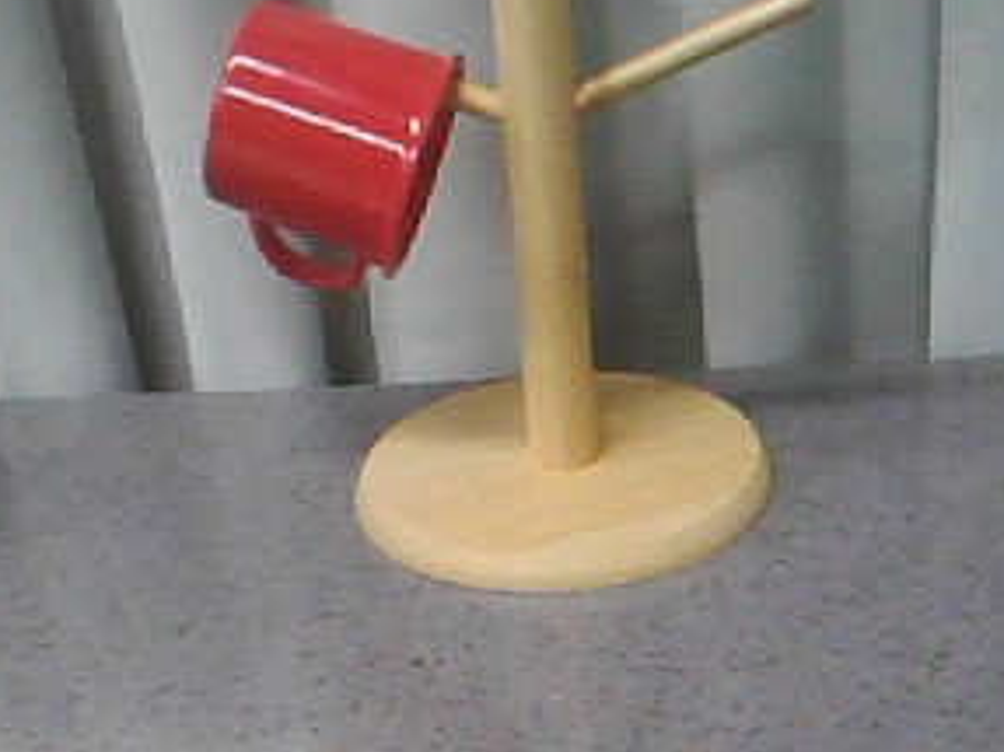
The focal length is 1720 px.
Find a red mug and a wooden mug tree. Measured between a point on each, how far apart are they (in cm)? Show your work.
Red mug: pixel (330, 113), depth ≈ 52.6 cm
Wooden mug tree: pixel (571, 477), depth ≈ 60.2 cm
Gap in the image plane ≈ 12.9 cm
Depth gap = 60.2 - 52.6 = 7.6 cm
Total distance = √(gap in the image plane² + depth gap²) = √(12.9² + 7.6²) = 15.0 cm
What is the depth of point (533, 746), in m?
0.491
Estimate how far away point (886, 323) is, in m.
0.701
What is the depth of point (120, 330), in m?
0.732
